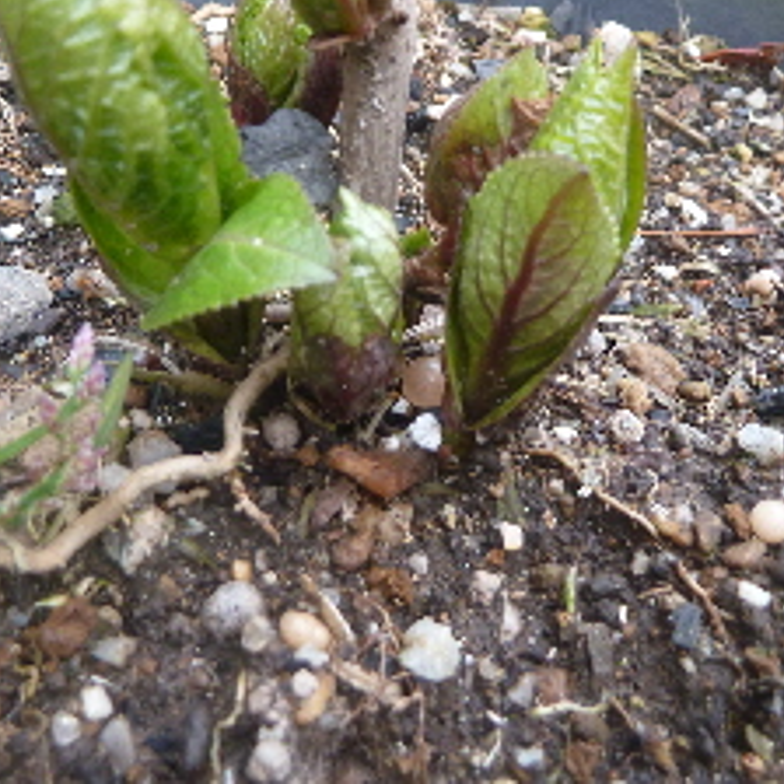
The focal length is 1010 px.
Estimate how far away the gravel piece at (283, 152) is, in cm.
25.4
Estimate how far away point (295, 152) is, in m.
0.244
